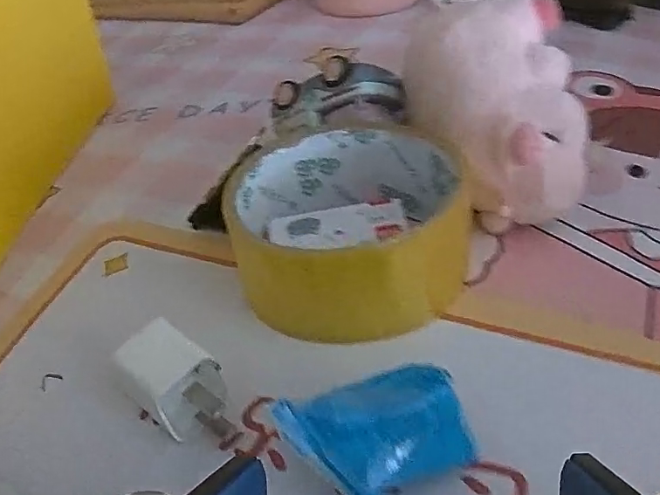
Q: A case fits the blue packet located at (395, 429) snugly. Would there be room to spare if the yellow tape roll were put in it instead?
A: No.
Q: The left gripper takes the white charger and the right gripper takes the yellow tape roll, both held across their width. Which gripper is closed further, left arm or right arm?
A: Left arm.
Q: In the camera's image, would moving the blue packet located at (395, 429) straight to the left head it toward the white charger?
A: Yes.
Q: Nudge the pink plush a little leftward in the picture: are the white charger and the pink plush then further apart or closer together?
A: Closer together.
Q: If the length of the white charger is found by multiplying the length of the pink plush by some factor, would a factor smaller than 1 be wrong?
A: No.
Q: If a short strip of tape had to go all the way around its width, which is it more likely to reach around, the pink plush or the blue packet located at (395, 429)?
A: The blue packet.
